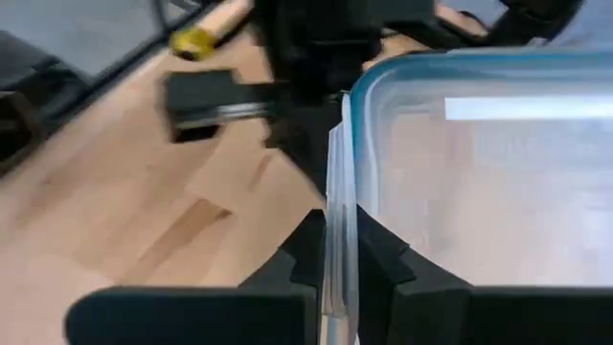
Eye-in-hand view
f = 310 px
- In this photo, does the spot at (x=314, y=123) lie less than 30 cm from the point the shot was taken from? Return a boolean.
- True
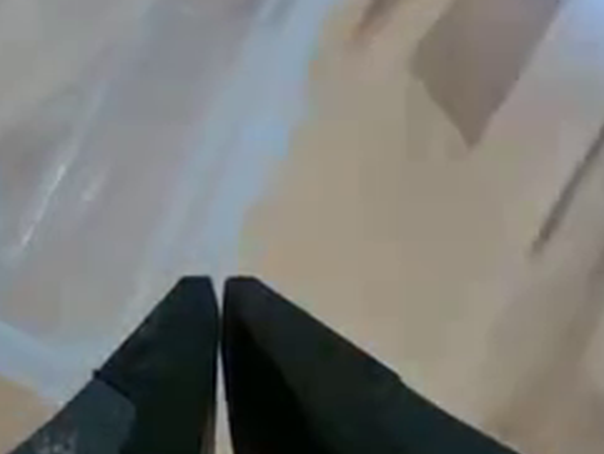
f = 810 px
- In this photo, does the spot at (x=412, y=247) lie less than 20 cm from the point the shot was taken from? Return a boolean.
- False
